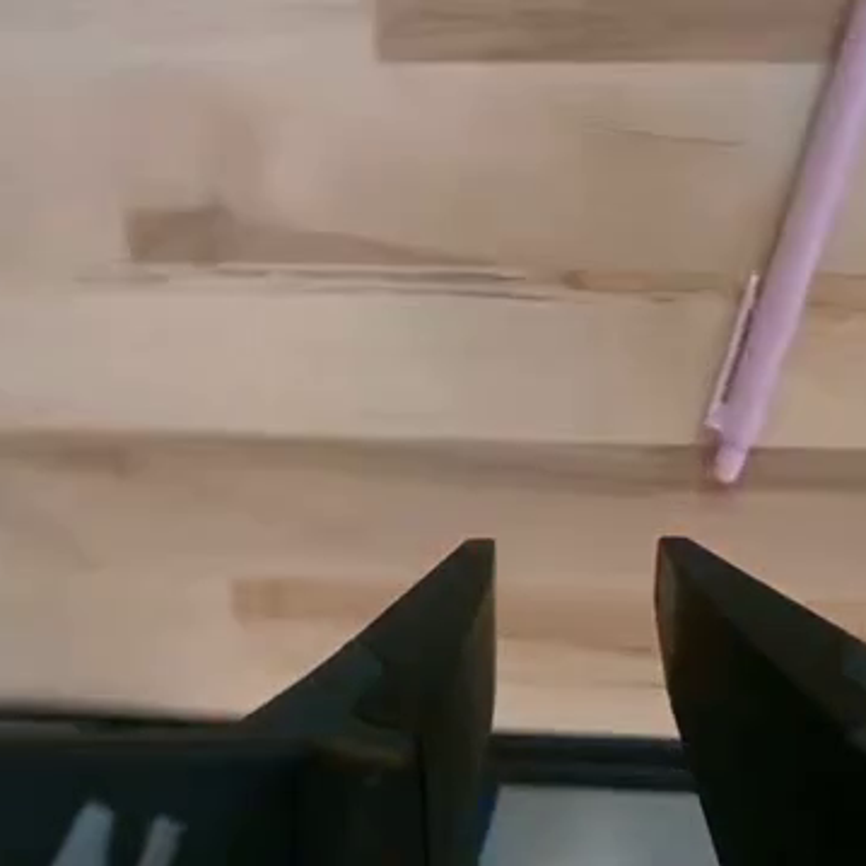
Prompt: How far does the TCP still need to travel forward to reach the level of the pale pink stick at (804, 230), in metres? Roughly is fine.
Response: About 0.09 m

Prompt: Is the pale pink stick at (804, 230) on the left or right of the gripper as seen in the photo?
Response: Right

